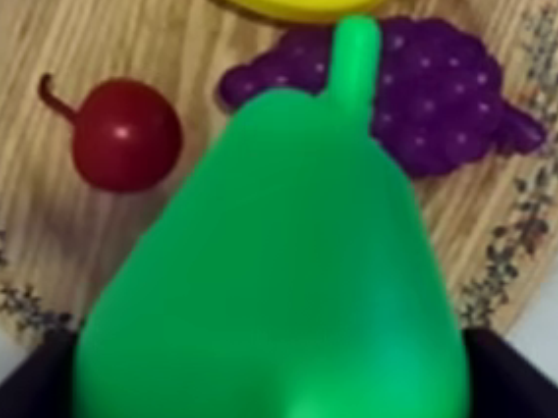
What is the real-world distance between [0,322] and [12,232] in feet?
0.15

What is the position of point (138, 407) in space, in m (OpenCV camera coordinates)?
(-0.020, 0.028, 0.104)

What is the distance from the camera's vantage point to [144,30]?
13.84 inches

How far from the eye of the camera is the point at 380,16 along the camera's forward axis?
34.5cm

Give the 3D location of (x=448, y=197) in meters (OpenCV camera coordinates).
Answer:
(0.082, -0.006, 0.361)

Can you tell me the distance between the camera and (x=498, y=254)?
0.35m

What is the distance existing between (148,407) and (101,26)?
281 millimetres

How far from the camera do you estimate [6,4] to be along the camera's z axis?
0.34m

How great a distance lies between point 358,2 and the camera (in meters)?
0.33

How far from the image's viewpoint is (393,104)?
0.31 meters

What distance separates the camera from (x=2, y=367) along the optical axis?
14.78 inches

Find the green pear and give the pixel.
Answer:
(278, 344)

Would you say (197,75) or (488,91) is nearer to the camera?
(488,91)

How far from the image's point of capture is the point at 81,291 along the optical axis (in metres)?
0.36

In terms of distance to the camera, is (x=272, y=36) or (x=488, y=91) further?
(x=272, y=36)

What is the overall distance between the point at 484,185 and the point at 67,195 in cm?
20.1

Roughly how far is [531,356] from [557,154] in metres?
0.10
